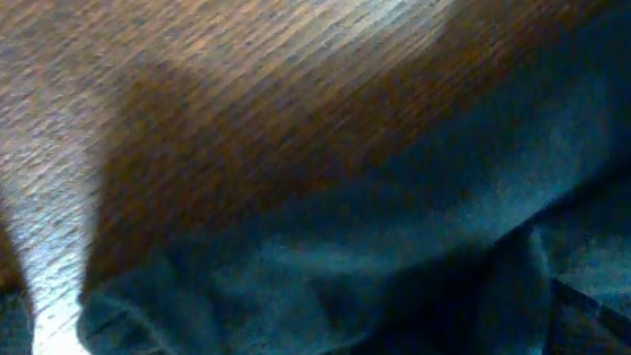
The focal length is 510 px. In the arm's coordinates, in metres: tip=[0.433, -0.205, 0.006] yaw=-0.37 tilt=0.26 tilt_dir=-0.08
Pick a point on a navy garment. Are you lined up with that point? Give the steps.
Navy garment: at (619, 150)
Spot straight below the gripper: (277, 308)
Gap right in the picture ≈ 0.064 m
Gap up in the picture ≈ 0.028 m
Picture right, in the arm's axes = (cos(yaw), sin(yaw)) = (cos(-0.37), sin(-0.37)) = (0.932, -0.362)
Picture up, in the arm's axes = (-sin(yaw), cos(yaw)) = (0.362, 0.932)
Move = gap right × picture right + gap up × picture up = 0.064 × (0.932, -0.362) + 0.028 × (0.362, 0.932) = (0.070, 0.003) m
Target = tip + move = (0.433, -0.205) + (0.070, 0.003) = (0.503, -0.202) m
Length of the move = √(0.070² + 0.003²) = 0.070 m
Lined up (within 0.02 m)? 0.070 ≥ 0.02, so no
